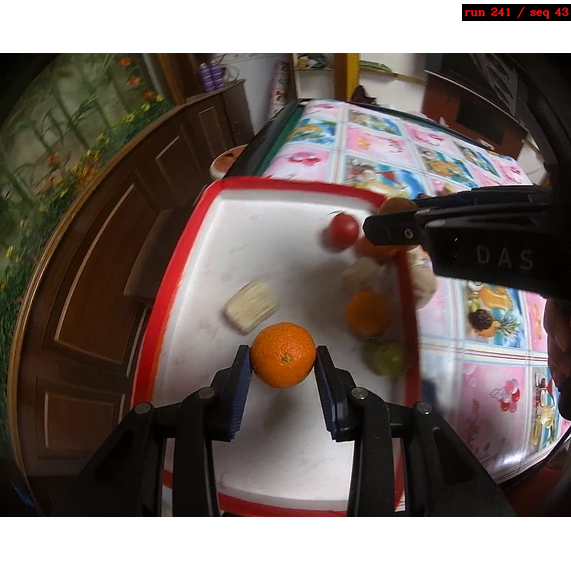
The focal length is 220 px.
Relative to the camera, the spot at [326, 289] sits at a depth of 18.1 cm.
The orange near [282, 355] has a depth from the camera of 10.3 cm.
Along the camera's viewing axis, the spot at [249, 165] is 27.9 cm out.
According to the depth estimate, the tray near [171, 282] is 16.9 cm from the camera.
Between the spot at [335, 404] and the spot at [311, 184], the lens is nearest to the spot at [335, 404].
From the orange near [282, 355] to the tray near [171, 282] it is 12.1 cm.
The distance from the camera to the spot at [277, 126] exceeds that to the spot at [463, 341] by 19.8 cm.
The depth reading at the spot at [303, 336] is 11.1 cm.
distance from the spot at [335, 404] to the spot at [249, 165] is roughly 31.6 cm
